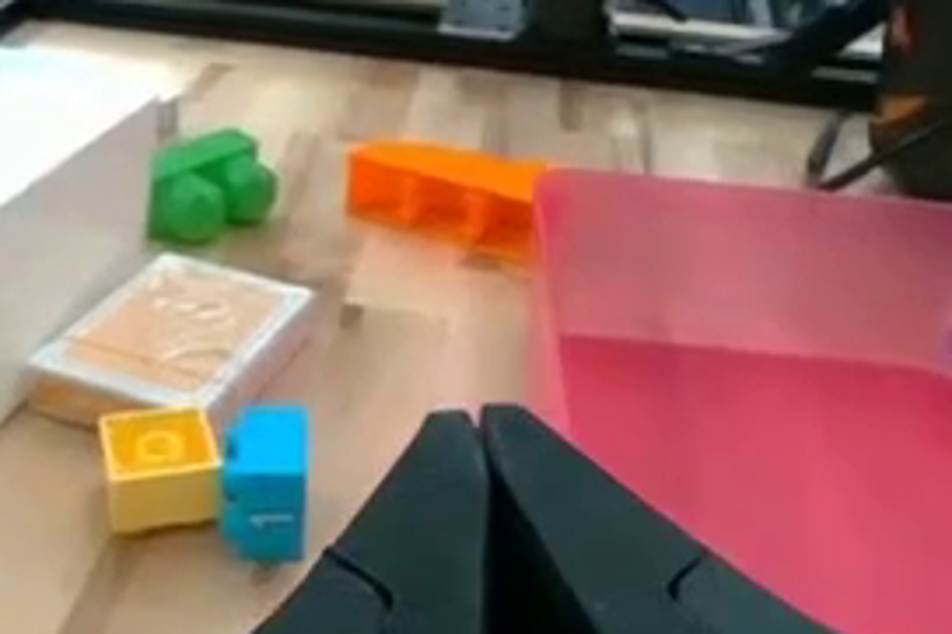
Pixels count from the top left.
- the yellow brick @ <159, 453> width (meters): 0.03
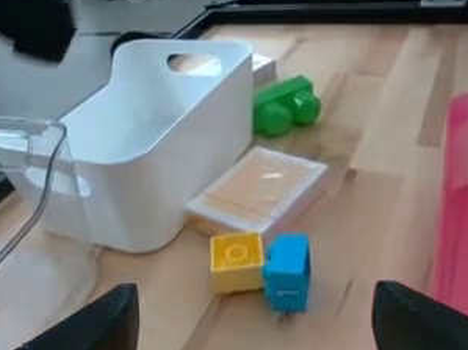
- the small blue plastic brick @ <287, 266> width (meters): 0.03
